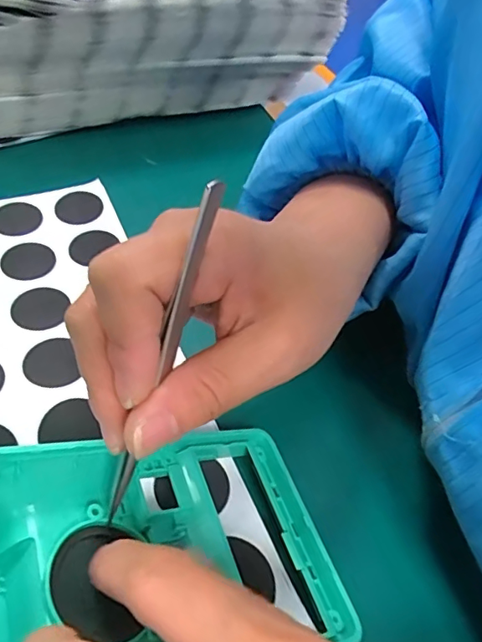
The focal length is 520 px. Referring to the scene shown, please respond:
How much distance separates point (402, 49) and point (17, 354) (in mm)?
245

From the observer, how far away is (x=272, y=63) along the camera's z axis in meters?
0.416

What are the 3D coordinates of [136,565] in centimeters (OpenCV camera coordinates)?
(-2.8, 6.4, 13.8)

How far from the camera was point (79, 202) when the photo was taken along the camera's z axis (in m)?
0.312

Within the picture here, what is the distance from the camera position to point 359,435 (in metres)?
0.242

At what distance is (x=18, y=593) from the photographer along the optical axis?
6.49 inches

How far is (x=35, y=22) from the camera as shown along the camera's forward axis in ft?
0.975

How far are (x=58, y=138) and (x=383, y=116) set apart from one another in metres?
0.262

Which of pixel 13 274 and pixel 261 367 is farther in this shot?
pixel 13 274

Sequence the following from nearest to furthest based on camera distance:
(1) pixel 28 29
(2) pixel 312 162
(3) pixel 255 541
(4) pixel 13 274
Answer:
1. (3) pixel 255 541
2. (2) pixel 312 162
3. (4) pixel 13 274
4. (1) pixel 28 29

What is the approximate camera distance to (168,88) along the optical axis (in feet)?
1.271

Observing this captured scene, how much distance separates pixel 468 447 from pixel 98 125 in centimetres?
33.8

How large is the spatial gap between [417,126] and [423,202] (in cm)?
3.0

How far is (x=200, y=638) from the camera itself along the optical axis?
0.122 meters

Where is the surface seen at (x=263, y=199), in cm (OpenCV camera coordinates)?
(1.0, -6.2, 25.9)

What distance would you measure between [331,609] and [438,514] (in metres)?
0.067

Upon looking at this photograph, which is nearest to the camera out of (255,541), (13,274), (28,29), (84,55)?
(255,541)

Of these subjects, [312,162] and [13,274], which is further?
[13,274]

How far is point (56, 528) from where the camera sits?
173 millimetres

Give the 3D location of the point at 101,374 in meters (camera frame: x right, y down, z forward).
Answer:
(-0.042, 0.016, 0.151)

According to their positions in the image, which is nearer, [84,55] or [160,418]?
[160,418]

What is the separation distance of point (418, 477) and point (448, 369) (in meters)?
0.069

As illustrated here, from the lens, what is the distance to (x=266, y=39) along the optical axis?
39.4 centimetres
